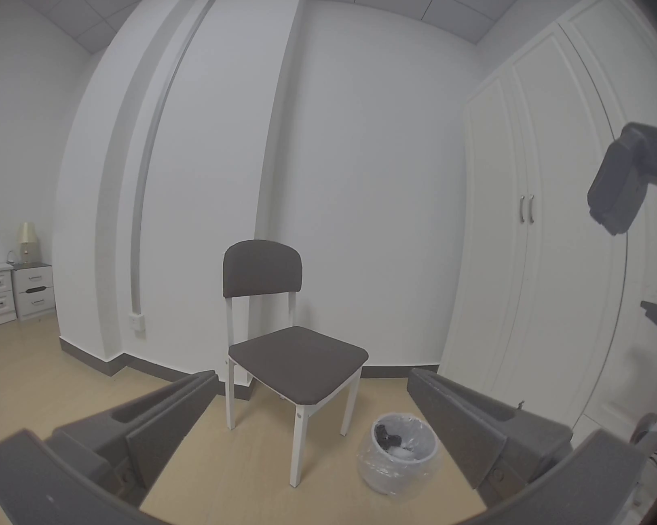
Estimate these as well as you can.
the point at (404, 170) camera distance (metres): 1.161
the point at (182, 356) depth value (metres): 0.850
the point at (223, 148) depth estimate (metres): 0.796
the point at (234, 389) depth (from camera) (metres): 0.872
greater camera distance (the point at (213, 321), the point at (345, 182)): point at (345, 182)
